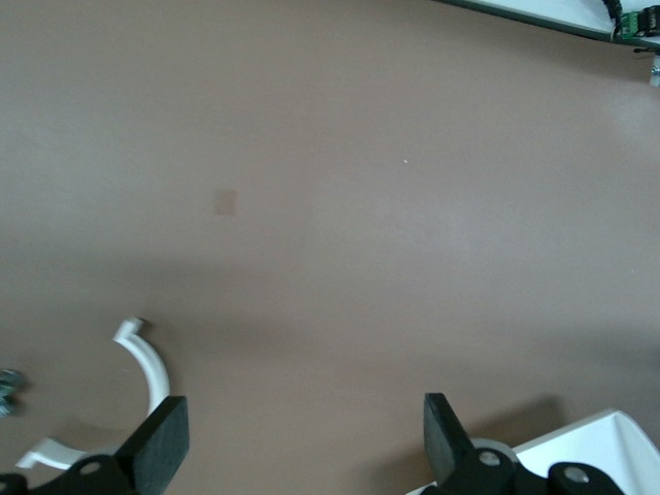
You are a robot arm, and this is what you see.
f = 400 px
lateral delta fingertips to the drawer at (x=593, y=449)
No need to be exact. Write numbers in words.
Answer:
right by twenty-nine centimetres
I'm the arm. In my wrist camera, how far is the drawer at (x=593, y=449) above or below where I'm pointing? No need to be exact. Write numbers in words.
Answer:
down by eighteen centimetres
